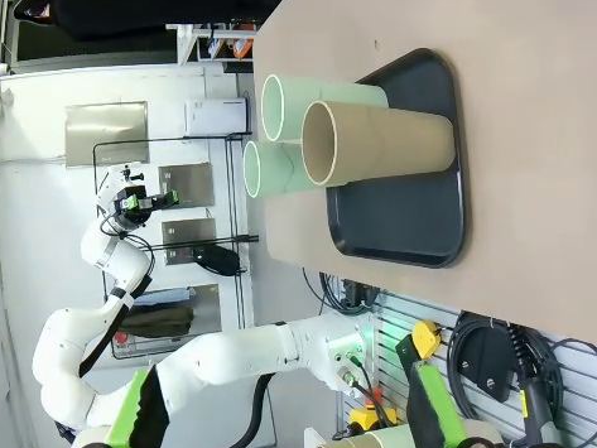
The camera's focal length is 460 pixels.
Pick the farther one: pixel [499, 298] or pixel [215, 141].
pixel [215, 141]
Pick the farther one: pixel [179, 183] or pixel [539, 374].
pixel [179, 183]
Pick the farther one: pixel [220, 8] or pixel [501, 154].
pixel [220, 8]
